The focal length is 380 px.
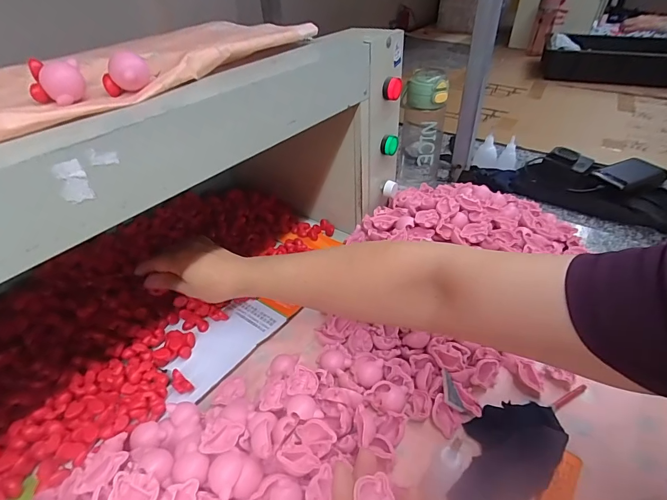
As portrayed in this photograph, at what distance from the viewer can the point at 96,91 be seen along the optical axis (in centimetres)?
31.6

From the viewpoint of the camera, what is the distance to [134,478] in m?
0.276

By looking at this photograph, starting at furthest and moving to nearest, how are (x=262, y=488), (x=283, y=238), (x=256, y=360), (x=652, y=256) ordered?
(x=283, y=238)
(x=256, y=360)
(x=262, y=488)
(x=652, y=256)

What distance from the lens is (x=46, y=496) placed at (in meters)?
0.307

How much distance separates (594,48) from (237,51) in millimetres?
1128

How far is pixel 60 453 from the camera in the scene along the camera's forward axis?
1.084 ft

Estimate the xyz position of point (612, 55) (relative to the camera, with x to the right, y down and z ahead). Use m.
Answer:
(0.744, -0.518, 1.005)

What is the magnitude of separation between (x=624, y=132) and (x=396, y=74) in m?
0.664

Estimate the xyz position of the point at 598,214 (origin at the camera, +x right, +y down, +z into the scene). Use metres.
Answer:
(0.439, -0.058, 0.624)

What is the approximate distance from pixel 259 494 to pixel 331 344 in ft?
0.564

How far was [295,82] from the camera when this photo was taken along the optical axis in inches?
14.19

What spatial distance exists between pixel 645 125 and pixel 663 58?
29.0cm

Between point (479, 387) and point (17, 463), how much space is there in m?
0.425

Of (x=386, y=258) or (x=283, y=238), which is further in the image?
(x=283, y=238)

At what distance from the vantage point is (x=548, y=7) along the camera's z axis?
1191 mm

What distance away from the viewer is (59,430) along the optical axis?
337 mm

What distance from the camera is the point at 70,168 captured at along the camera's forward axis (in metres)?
0.229

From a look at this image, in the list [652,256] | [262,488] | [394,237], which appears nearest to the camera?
[652,256]

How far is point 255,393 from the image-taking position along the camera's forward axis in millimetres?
394

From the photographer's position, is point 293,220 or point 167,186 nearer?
point 167,186

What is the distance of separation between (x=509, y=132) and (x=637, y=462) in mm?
754

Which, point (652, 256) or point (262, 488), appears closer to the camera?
point (652, 256)

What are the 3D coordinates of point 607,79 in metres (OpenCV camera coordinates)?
(0.751, -0.466, 1.034)
